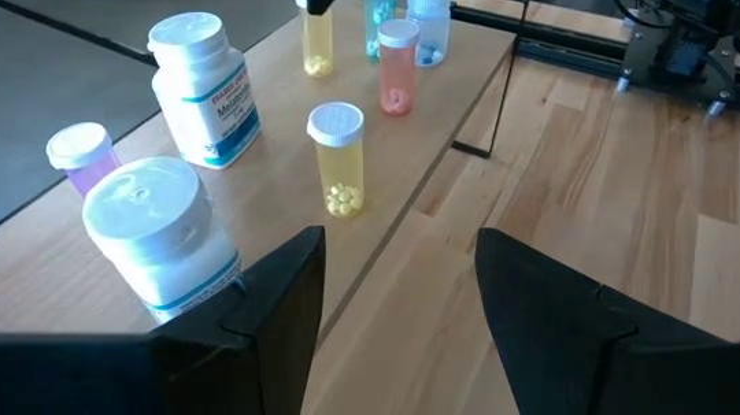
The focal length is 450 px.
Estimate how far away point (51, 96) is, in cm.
205.2
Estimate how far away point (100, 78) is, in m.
2.150
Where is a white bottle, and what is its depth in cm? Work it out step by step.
Location: (199, 80)
Opposite edges: (184, 14), (221, 168)
Size in pixels = sqrt((221 - 184)**2 + (168 - 14)**2) = 158 px
Real size ~ 9.0 cm
Distance = focal length * real size / size in pixels = 450 * 9.0 / 158 = 25.6 cm
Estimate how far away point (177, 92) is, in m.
0.238
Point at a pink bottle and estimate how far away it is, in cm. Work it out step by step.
Location: (398, 30)
Opposite edges: (398, 19), (398, 114)
Size in pixels = 114 - 19 = 95 px
Real size ~ 6.3 cm
Distance = focal length * real size / size in pixels = 450 * 6.3 / 95 = 29.8 cm
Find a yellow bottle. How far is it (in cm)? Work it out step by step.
Location: (336, 118)
Opposite edges: (318, 160), (362, 160)
Size in pixels = 362 - 318 = 44 px
Real size ~ 2.2 cm
Distance = focal length * real size / size in pixels = 450 * 2.2 / 44 = 22.5 cm
